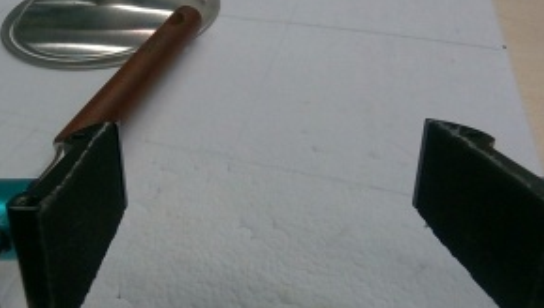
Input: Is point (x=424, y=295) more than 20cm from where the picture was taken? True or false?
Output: false
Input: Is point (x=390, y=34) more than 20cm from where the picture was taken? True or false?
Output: true
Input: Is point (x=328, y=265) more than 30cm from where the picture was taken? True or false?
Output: false
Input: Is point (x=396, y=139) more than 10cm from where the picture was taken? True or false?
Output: true
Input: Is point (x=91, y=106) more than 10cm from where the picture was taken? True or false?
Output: true
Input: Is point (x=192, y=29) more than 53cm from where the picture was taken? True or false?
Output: false
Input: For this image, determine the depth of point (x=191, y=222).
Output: Point (x=191, y=222) sits about 15.1cm away.
